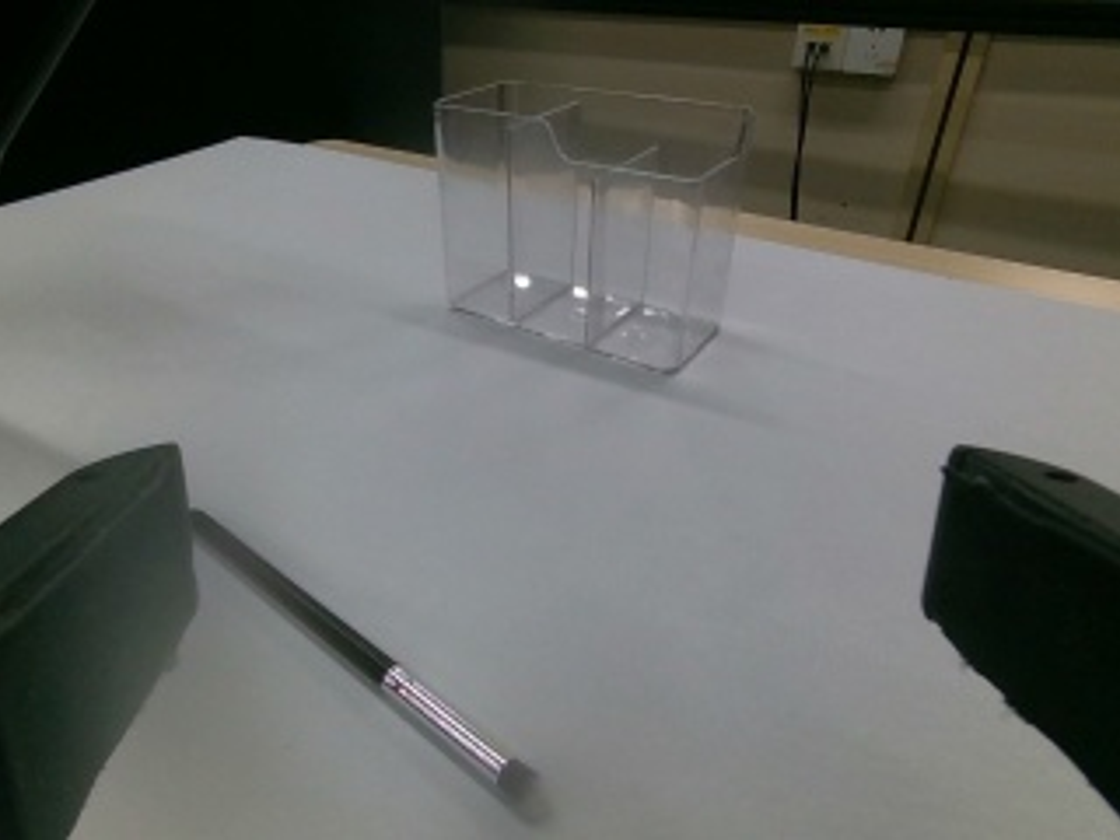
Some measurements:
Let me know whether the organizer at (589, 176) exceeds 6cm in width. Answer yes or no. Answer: Yes.
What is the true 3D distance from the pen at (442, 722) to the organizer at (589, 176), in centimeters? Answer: 21.3
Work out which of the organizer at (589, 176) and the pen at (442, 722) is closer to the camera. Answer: pen
